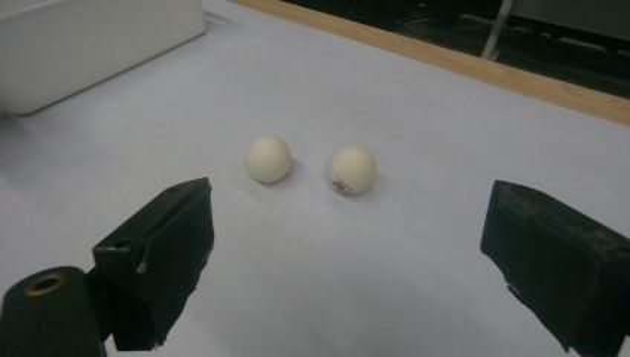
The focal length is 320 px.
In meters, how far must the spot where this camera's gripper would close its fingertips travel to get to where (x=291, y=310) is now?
0.127

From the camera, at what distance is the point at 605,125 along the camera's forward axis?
1.082 ft

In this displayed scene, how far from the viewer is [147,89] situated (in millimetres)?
380

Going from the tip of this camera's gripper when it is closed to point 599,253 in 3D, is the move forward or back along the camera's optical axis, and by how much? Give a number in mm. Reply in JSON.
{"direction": "back", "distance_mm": 54}

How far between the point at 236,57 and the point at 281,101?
0.404 ft

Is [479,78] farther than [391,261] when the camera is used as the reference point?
Yes

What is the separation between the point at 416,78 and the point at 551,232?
1.178ft

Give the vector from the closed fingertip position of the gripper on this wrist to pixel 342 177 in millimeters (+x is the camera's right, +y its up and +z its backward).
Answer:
(13, 7, -137)

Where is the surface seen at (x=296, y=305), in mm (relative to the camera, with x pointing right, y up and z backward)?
(-12, -83, -211)

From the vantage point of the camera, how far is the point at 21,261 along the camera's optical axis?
0.233m

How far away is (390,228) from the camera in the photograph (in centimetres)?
25.0

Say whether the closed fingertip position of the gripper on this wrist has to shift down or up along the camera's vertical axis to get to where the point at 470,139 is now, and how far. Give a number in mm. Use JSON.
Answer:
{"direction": "up", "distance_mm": 45}

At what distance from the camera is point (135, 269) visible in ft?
0.196

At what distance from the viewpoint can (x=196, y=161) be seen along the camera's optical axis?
0.300 m

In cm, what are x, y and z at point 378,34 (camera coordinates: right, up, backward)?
(10.2, 22.9, -51.6)

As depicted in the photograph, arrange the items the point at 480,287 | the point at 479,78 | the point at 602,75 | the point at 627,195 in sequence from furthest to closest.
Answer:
the point at 602,75 > the point at 479,78 > the point at 627,195 > the point at 480,287

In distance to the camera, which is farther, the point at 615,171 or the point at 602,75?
the point at 602,75

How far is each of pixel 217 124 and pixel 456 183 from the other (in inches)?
9.41

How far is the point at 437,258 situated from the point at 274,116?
0.212 metres

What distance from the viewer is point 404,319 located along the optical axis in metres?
0.204

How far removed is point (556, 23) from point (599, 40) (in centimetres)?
33.1

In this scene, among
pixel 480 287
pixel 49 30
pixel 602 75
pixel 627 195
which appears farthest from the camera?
pixel 602 75

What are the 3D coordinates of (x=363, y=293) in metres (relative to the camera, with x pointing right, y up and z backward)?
(0.033, -0.077, -0.216)

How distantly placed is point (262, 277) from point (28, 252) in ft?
0.580

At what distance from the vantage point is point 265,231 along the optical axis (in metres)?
0.249

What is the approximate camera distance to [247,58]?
427 mm

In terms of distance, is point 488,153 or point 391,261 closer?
point 391,261
